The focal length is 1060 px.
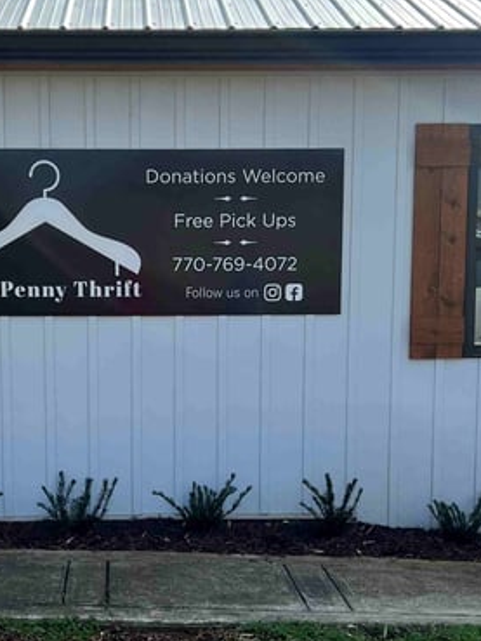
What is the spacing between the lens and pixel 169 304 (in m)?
6.06

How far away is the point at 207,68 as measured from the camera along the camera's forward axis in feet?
19.2

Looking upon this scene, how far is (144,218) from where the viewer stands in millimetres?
6020

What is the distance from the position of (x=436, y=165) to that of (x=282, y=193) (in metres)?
0.88

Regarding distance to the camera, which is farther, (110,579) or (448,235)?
(448,235)

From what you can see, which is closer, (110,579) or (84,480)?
(110,579)

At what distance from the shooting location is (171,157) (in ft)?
19.7

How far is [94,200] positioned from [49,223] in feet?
0.93

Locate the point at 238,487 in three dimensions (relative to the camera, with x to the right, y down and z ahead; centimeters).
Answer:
(-1, 98, 618)

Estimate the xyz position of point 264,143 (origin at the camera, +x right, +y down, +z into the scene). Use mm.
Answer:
(130, -992, 6069)

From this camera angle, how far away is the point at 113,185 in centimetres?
599

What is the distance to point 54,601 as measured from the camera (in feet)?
15.7

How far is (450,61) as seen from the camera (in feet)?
19.5

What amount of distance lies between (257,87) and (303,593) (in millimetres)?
2784

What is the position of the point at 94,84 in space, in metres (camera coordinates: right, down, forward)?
(-0.81, -1.31, 5.94)

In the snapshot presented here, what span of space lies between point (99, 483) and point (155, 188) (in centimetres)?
172

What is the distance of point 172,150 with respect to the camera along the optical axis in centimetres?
601

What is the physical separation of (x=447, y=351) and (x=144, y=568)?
85.5 inches

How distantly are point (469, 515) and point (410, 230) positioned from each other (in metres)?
1.70

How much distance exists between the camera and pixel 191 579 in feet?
17.1
